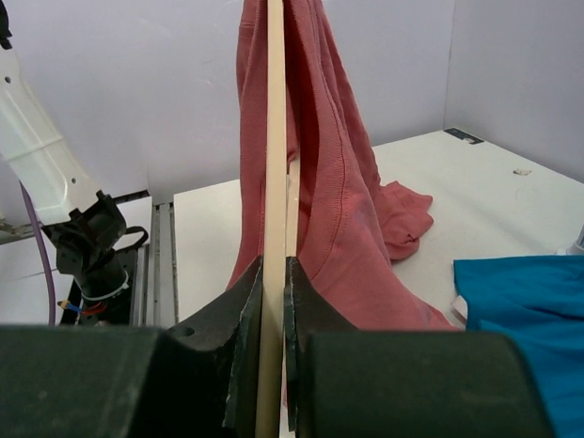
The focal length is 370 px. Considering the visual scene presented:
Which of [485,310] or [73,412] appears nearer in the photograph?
[73,412]

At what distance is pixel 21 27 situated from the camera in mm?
619

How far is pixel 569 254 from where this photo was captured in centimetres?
45.1

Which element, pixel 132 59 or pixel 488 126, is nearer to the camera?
pixel 132 59

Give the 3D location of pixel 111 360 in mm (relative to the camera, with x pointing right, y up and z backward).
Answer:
(-17, -13, -33)

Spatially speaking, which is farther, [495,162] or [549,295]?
[495,162]

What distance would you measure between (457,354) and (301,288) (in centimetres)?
7.6

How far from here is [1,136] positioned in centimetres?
39.8

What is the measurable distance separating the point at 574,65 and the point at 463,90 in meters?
0.264

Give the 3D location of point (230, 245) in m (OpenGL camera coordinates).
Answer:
(-0.101, -0.044, -0.611)

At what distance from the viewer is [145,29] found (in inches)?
26.26

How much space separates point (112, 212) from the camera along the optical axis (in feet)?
1.608

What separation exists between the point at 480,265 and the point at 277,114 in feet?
1.427

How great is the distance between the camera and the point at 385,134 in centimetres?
91.9

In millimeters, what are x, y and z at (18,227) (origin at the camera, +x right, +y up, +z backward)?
(-553, -18, -737)

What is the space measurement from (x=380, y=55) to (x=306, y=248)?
2.429ft

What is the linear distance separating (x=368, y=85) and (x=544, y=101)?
35.0 cm

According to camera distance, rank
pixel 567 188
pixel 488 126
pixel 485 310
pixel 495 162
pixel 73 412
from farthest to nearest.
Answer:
pixel 488 126 → pixel 495 162 → pixel 567 188 → pixel 485 310 → pixel 73 412

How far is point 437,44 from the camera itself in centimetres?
84.3

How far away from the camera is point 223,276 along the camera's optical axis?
547 mm

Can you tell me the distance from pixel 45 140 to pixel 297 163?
0.352m

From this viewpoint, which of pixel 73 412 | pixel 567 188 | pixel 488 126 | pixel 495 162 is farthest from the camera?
pixel 488 126

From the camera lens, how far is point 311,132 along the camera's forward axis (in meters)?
0.208
